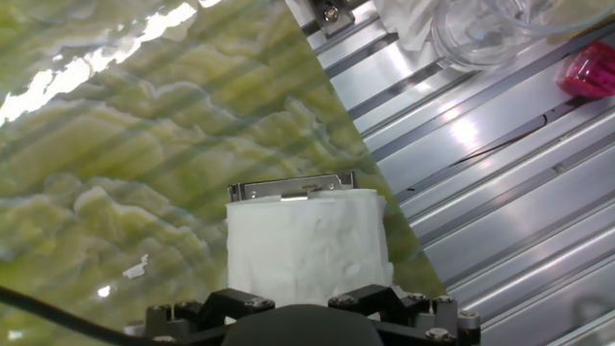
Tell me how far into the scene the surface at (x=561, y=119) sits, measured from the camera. roughly 13.8 in
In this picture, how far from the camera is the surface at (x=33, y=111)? roughly 14.9 in
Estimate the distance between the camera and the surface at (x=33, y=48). roughly 14.9 in
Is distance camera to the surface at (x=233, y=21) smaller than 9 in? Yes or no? no
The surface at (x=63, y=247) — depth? roughly 14.9 in
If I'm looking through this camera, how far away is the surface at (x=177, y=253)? roughly 14.6 in
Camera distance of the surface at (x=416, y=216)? roughly 14.1 in
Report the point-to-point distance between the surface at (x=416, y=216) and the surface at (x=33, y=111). roughly 13.3 in
